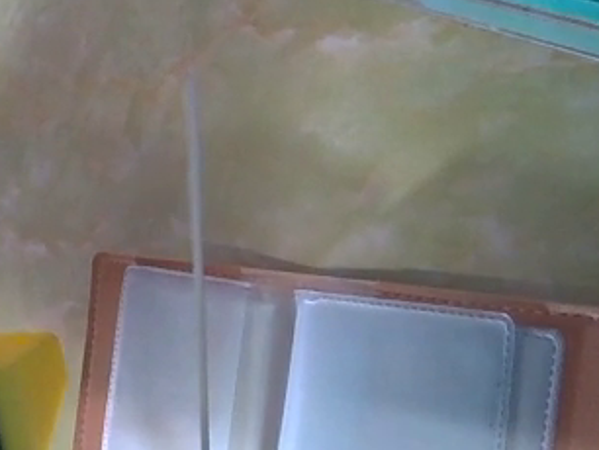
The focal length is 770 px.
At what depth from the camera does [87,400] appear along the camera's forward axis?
25.6 cm

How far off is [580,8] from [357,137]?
0.059 m

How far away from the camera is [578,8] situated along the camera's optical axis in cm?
15.8

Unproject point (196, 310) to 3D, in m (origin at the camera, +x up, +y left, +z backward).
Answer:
(-0.025, 0.030, -0.219)

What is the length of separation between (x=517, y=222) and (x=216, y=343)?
0.089 m

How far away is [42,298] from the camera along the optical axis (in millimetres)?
284

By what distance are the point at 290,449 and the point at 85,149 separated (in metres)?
0.143

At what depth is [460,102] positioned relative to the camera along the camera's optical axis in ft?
0.587

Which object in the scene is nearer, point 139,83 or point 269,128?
point 269,128

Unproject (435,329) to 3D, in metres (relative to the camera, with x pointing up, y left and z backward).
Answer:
(-0.023, -0.029, -0.173)

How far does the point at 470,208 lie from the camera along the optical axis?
0.571 feet

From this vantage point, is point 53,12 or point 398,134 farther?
point 53,12

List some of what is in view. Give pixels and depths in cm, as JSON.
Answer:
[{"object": "open card holder", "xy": [386, 423], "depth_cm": 17.6}, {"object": "credit card", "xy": [200, 306], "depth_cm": 21.1}]

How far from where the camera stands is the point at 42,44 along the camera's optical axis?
12.05 inches

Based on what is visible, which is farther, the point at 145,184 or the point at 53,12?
the point at 53,12

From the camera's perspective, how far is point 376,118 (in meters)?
0.193

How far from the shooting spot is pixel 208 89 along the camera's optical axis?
0.773 feet

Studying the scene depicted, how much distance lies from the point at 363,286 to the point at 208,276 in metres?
0.053
